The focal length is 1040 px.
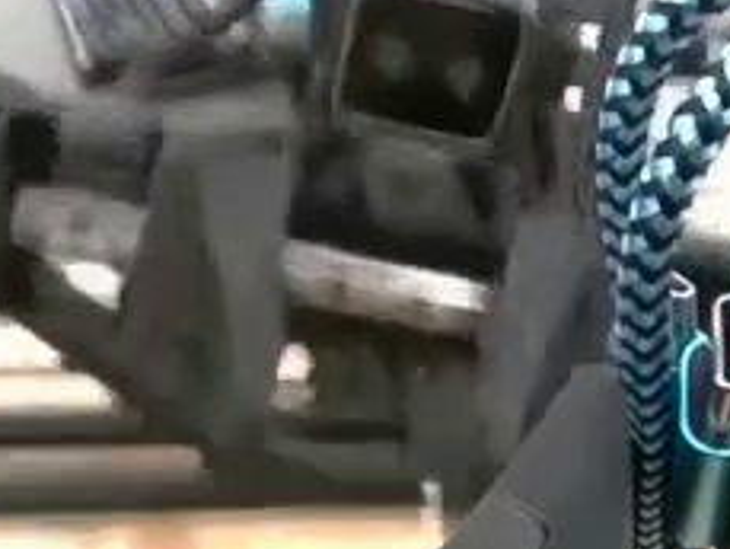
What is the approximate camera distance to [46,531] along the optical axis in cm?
55.4

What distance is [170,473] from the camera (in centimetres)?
57.5

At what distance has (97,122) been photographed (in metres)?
0.27

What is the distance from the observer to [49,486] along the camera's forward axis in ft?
1.87

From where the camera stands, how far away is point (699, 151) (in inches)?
3.00

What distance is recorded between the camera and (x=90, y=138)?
268 millimetres

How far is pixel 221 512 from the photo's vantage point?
564 mm

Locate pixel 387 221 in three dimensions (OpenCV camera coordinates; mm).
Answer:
(7, -14, 269)

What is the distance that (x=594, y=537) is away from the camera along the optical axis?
0.215ft

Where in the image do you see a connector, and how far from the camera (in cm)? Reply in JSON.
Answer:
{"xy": [712, 403], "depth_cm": 7.9}

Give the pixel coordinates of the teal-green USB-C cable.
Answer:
(728,196)
